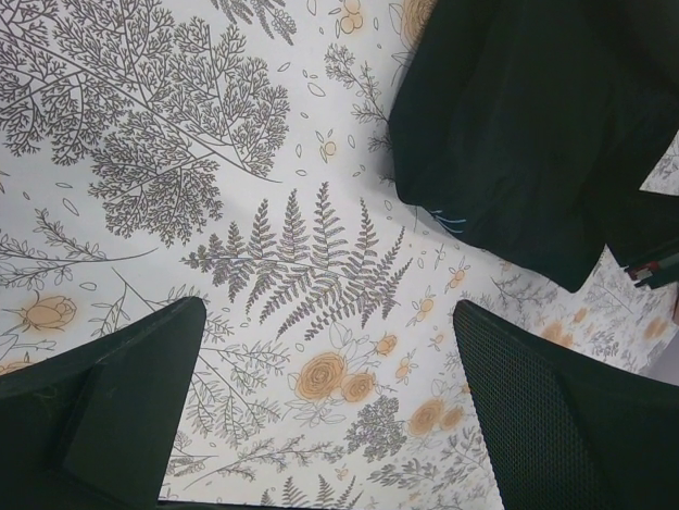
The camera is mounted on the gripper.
(1) Out of pixel 524,241 and pixel 48,300, which is closer in?
(A) pixel 48,300
(B) pixel 524,241
Solution: A
(2) Please give distance of pixel 462,449 from pixel 524,241.
(A) 26.4 cm
(B) 107.8 cm
(C) 42.2 cm
(D) 67.5 cm
Solution: A
(3) Pixel 297,72 and pixel 373,456: which of them is farther from the lens?
(A) pixel 373,456
(B) pixel 297,72
Solution: A
(4) Depth reading at pixel 112,12?
(A) 34.0 cm
(B) 70.9 cm
(C) 16.3 cm
(D) 148.0 cm
Solution: C
(5) How far does the camera sit from pixel 527,145?
(A) 45.8 cm
(B) 26.4 cm
(C) 79.4 cm
Solution: B
(6) What's the distance from my viewpoint to pixel 462,449?
(A) 68.3 cm
(B) 45.8 cm
(C) 101.8 cm
Solution: B
(7) What distance is there between pixel 112,12 and pixel 48,300?
(A) 12.6 cm
(B) 24.2 cm
Solution: A
(8) How far is pixel 527,145 from pixel 297,72?
(A) 22.5 cm
(B) 9.8 cm
(C) 6.5 cm
(D) 14.9 cm
Solution: D
